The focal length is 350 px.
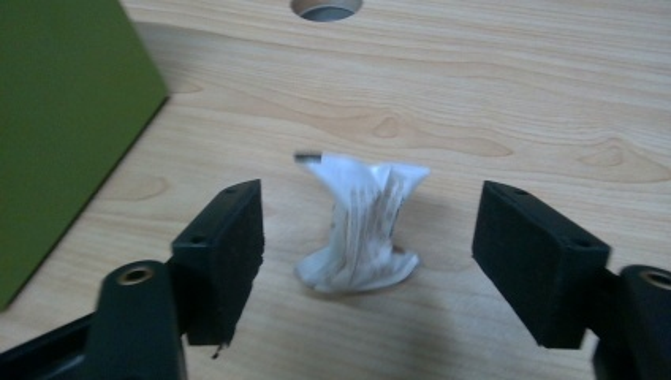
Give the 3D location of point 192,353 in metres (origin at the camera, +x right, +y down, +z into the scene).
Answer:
(-0.048, 0.055, 0.114)

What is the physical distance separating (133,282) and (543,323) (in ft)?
0.27

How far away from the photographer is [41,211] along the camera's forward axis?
130 mm

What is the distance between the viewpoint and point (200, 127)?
0.570ft

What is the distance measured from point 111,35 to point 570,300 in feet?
0.60

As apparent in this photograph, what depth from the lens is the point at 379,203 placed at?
0.11 meters

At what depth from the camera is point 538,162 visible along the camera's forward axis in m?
0.15

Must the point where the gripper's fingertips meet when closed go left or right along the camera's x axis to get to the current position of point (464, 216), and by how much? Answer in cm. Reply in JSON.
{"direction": "right", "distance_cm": 4.4}

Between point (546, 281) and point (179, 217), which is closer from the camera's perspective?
point (546, 281)

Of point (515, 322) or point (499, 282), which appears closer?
point (499, 282)

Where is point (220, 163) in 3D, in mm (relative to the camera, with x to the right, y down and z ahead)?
(-53, -12, 160)

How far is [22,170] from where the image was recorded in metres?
0.12

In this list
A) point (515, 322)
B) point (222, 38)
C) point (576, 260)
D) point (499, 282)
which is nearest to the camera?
point (576, 260)

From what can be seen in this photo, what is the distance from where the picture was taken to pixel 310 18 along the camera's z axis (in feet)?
0.80

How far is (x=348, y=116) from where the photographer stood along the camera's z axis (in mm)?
174

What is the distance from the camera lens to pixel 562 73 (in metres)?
0.19

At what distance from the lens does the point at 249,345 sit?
11.6 cm

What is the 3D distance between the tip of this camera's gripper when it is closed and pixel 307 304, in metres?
0.04

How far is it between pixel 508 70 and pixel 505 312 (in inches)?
5.30

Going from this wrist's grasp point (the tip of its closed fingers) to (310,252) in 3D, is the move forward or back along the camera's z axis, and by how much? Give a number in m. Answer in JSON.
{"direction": "forward", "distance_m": 0.021}

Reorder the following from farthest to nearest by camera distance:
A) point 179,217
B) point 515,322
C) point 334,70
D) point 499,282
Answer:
point 334,70, point 179,217, point 515,322, point 499,282

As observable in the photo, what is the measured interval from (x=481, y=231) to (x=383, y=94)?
0.11m

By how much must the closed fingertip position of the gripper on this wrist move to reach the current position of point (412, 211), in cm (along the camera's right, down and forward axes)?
(2.3, 0.2, 3.0)

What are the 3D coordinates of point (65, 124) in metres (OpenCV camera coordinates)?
(-0.105, -0.025, 0.133)

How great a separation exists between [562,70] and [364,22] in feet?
0.39

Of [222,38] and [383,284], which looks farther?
[222,38]

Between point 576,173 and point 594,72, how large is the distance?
3.00 inches
